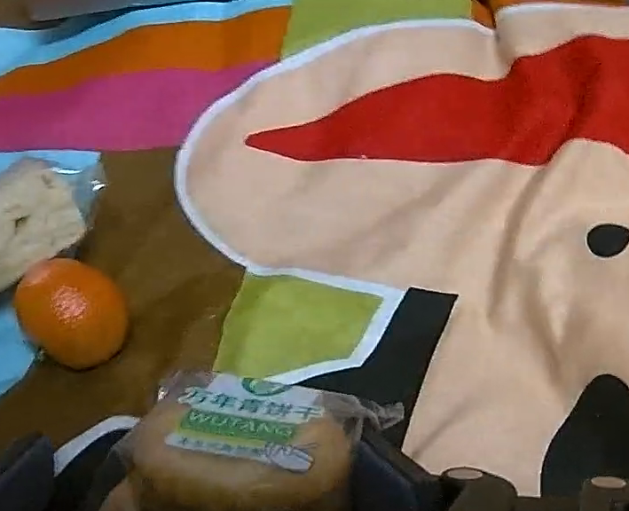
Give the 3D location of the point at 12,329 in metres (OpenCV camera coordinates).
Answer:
(-0.097, 0.024, 0.197)

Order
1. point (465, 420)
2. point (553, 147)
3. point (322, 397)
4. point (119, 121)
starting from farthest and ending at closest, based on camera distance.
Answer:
point (119, 121) → point (553, 147) → point (465, 420) → point (322, 397)

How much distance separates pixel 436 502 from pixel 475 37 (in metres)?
0.21

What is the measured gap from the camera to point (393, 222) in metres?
0.21

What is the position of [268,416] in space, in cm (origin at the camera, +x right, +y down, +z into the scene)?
(-0.9, 3.1, 12.6)

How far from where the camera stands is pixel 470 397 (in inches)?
6.80

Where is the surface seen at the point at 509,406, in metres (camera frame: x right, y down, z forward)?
(0.054, 0.040, 0.170)

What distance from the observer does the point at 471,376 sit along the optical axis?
18.0cm

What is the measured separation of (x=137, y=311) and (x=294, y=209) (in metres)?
0.06

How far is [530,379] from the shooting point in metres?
0.18

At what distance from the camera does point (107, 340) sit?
0.18 meters

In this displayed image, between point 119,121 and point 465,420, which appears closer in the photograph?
point 465,420

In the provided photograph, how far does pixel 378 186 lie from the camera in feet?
0.72

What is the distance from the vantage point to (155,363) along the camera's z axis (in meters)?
0.19

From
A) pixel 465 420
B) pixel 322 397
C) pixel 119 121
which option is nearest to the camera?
pixel 322 397

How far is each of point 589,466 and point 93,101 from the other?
21.7 cm

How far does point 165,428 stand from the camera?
12.0 cm

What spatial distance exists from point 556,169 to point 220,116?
121 mm

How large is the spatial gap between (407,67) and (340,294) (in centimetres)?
9.5

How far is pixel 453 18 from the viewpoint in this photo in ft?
0.86

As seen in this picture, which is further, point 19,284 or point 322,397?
point 19,284

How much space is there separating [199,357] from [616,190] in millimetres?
142
